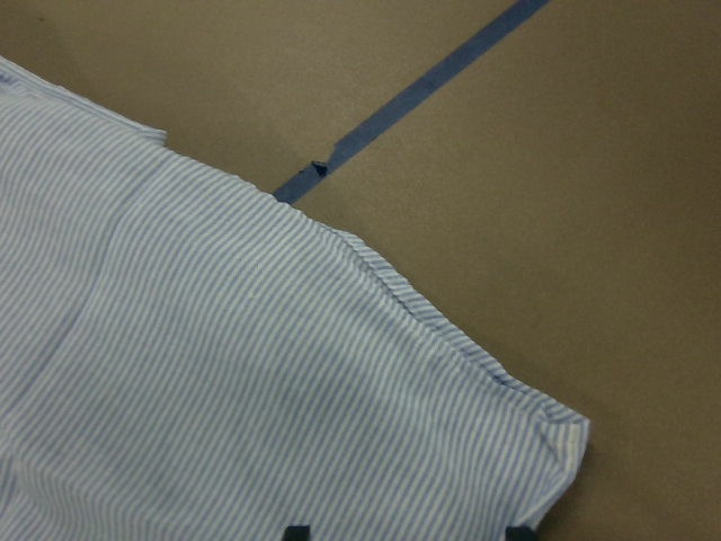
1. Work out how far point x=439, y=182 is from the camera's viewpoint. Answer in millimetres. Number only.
198
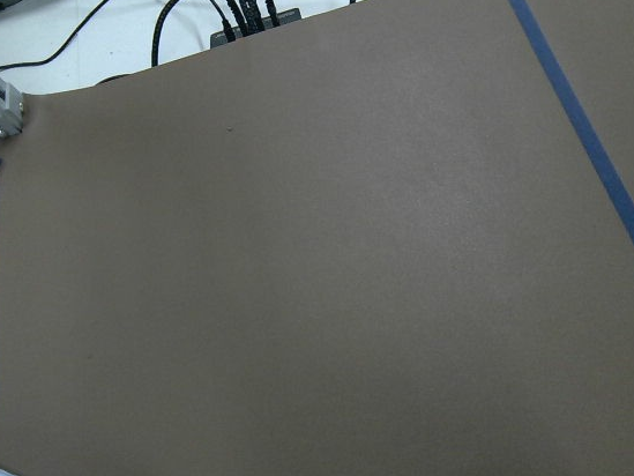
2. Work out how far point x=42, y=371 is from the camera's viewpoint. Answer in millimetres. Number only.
325
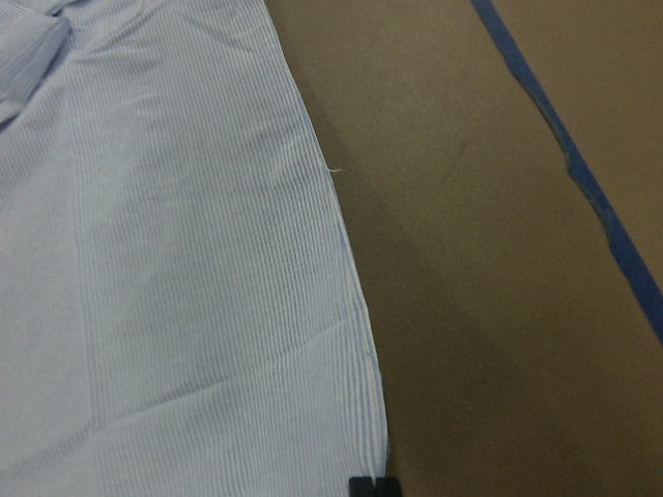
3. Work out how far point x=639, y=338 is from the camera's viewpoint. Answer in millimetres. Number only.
201
